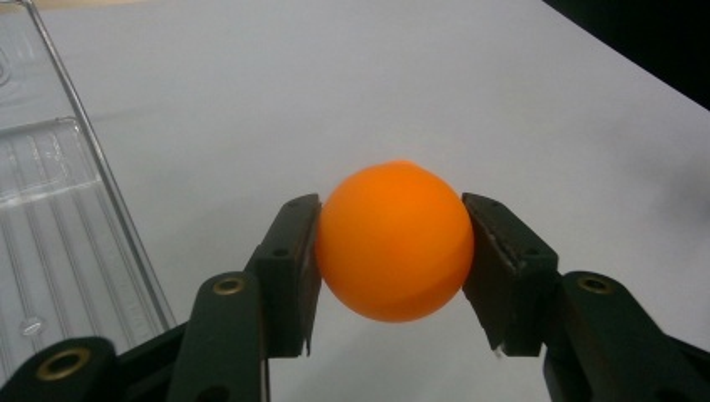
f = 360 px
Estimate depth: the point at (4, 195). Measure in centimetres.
18.6 centimetres
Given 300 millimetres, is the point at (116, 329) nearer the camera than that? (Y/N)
Y
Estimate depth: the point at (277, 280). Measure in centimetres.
7.2 centimetres
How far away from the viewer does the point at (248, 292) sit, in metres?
0.067 metres
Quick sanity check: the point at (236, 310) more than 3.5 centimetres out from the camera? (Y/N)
Y
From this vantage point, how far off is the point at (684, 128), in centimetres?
40.0 centimetres
